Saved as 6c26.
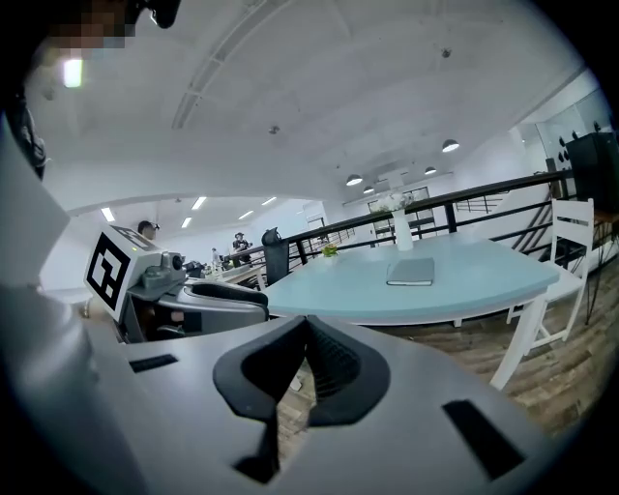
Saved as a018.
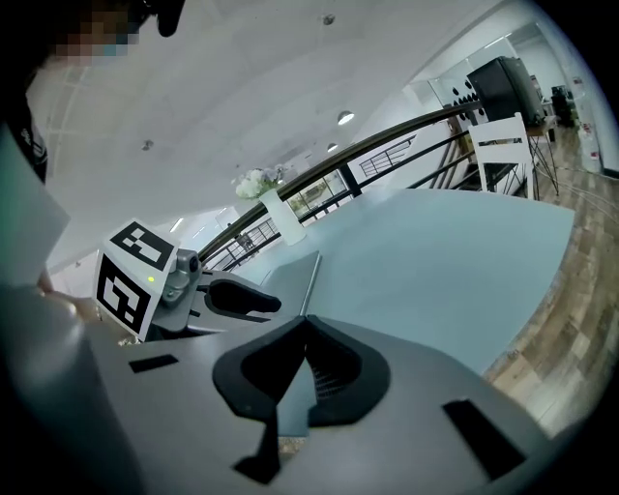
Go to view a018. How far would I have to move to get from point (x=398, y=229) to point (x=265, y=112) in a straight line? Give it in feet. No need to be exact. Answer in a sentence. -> Point (x=398, y=229) and point (x=265, y=112) are 16 feet apart.
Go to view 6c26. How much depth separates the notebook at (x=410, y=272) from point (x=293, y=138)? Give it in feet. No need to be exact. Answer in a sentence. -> Behind the notebook at (x=410, y=272), at a greater camera distance, sits point (x=293, y=138), by 9 feet.
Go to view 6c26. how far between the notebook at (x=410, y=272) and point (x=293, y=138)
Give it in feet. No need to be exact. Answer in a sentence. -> The real-world distance between the notebook at (x=410, y=272) and point (x=293, y=138) is approximately 13 feet.
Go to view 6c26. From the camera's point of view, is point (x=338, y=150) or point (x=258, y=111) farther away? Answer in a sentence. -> Of point (x=258, y=111) and point (x=338, y=150), the more distant from the viewpoint is point (x=338, y=150).
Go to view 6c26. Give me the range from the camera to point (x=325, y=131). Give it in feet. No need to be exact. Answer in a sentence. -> Point (x=325, y=131) lies at roughly 11 feet from the camera.
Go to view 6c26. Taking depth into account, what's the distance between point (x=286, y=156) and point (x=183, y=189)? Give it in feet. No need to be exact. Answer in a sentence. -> The direct distance between point (x=286, y=156) and point (x=183, y=189) works out to 9 feet.
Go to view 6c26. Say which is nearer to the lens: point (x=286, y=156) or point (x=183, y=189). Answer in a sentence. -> Of point (x=286, y=156) and point (x=183, y=189), nearest the camera position is point (x=183, y=189).
